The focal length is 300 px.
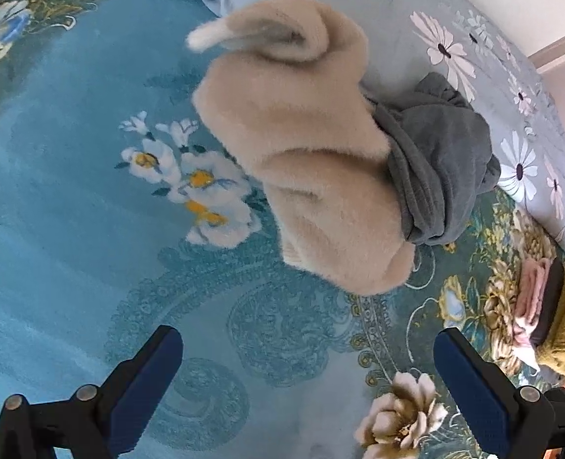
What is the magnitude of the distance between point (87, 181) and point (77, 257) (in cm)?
7.6

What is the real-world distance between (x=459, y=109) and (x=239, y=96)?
334 mm

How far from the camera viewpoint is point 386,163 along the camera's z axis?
29.9 cm

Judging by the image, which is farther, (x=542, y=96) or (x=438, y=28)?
(x=542, y=96)

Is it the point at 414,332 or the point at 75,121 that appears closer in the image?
the point at 75,121

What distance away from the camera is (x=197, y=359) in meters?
0.273

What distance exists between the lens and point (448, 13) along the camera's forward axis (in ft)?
1.796

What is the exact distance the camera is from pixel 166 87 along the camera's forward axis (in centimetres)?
30.8

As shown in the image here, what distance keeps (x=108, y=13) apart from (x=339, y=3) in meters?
0.341

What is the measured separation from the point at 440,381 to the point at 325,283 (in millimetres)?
264

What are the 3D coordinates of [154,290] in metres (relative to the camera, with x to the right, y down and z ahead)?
(-0.124, 0.058, 0.272)

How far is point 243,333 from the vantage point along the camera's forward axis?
0.972 feet

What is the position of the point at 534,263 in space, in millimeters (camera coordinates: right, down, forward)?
(529, 70, 476)

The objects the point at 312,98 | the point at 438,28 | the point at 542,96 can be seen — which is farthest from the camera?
the point at 542,96

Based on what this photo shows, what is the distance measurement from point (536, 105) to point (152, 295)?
1.137 metres

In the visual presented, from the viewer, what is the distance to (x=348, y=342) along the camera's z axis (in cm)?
33.9

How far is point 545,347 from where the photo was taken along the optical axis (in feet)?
1.155

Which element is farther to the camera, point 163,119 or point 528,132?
point 528,132

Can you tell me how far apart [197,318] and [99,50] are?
0.343 m

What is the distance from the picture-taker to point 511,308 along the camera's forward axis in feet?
1.573

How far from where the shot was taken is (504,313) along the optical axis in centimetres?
46.4

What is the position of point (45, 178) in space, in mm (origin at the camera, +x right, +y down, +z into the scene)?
(-247, -54, 241)

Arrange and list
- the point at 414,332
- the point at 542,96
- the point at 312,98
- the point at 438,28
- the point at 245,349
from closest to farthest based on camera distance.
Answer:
the point at 312,98
the point at 245,349
the point at 414,332
the point at 438,28
the point at 542,96
